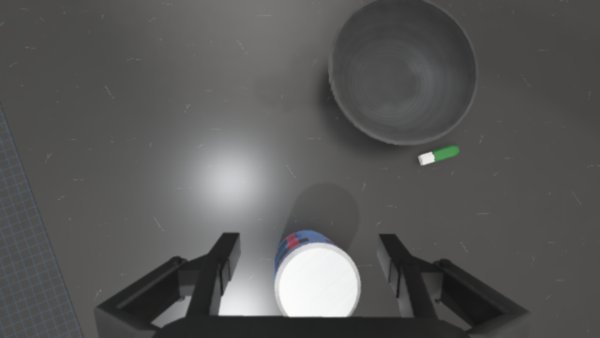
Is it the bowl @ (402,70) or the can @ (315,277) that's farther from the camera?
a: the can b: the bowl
b: the bowl

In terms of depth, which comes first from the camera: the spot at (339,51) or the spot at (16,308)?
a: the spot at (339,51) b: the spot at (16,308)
a: the spot at (339,51)

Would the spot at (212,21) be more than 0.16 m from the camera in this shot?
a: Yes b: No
a: Yes

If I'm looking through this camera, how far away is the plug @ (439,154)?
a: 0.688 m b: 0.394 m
b: 0.394 m

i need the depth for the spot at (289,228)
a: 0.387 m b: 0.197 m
a: 0.387 m

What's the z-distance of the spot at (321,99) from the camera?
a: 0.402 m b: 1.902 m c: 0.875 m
a: 0.402 m

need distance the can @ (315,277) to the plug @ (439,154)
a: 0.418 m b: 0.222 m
b: 0.222 m

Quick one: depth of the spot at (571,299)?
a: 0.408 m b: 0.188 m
a: 0.408 m

